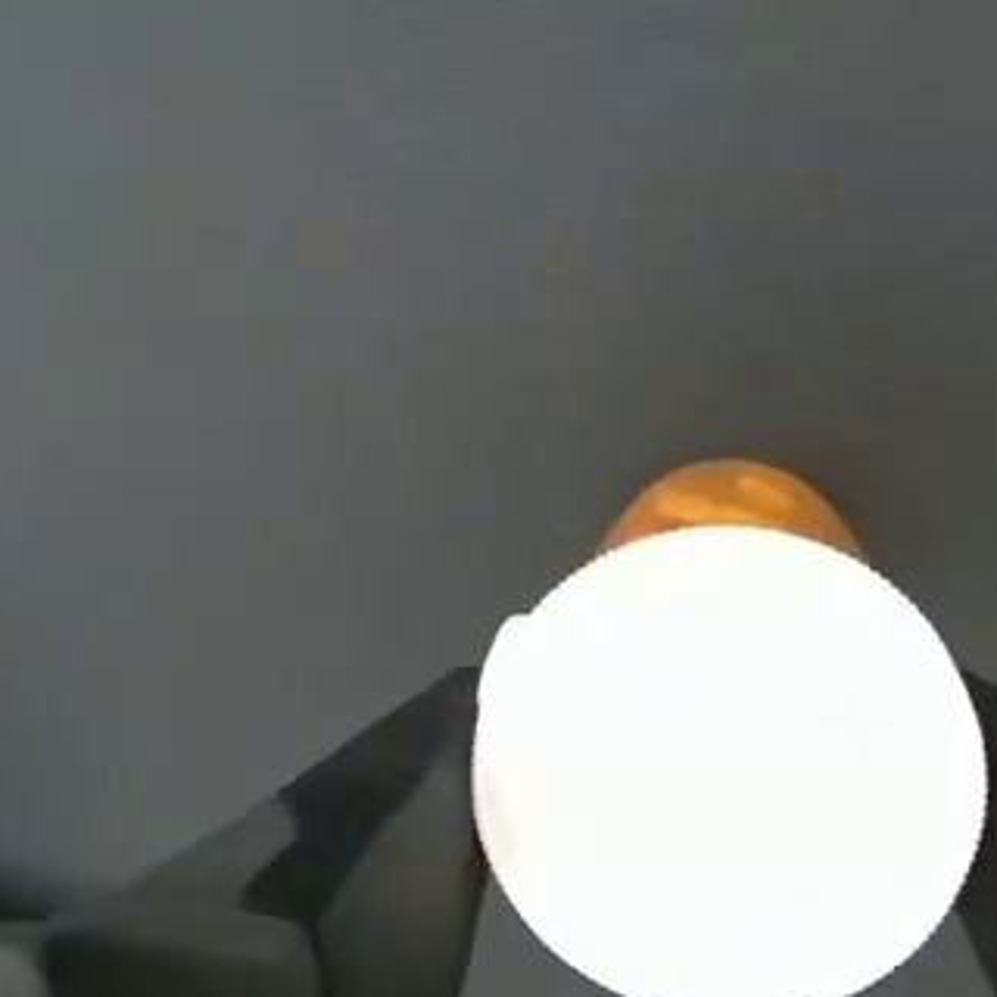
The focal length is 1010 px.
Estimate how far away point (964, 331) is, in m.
0.137
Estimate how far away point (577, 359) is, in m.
0.143
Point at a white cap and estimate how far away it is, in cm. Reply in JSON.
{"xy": [730, 777], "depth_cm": 8.5}
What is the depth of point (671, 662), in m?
0.084
